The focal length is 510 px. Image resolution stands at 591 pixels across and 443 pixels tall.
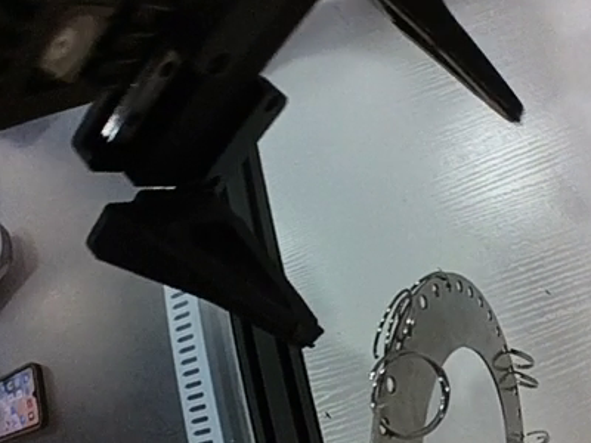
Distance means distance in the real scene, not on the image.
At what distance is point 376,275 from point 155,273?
26.7cm

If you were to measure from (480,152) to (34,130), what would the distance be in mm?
631

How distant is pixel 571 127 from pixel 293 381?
0.311m

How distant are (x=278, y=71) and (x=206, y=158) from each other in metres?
0.354

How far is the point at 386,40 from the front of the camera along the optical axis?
1.553ft

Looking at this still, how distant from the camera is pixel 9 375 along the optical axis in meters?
0.535

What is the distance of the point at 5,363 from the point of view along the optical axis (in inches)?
22.16

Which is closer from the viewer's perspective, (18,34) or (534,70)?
(18,34)

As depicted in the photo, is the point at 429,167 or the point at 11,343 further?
the point at 11,343

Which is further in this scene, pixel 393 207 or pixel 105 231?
pixel 393 207

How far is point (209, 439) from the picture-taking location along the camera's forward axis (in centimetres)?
41.3

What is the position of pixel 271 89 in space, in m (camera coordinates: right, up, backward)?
(-0.009, 0.048, -0.181)

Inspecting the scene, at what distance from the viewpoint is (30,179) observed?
65.8cm

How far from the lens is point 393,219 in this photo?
16.06 inches

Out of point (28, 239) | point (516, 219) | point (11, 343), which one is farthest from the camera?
point (28, 239)

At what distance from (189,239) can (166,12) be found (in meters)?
0.074

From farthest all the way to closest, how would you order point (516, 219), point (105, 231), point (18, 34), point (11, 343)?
point (11, 343), point (516, 219), point (105, 231), point (18, 34)

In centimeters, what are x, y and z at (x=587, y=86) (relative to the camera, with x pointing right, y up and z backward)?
(24.6, 11.9, -37.2)

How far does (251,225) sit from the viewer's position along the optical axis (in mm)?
467

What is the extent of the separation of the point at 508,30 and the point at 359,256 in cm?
25.3

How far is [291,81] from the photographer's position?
0.505 meters

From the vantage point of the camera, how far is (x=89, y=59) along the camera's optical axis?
0.099 metres

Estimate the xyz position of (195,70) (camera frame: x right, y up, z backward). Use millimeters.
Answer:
(-30, 45, -144)
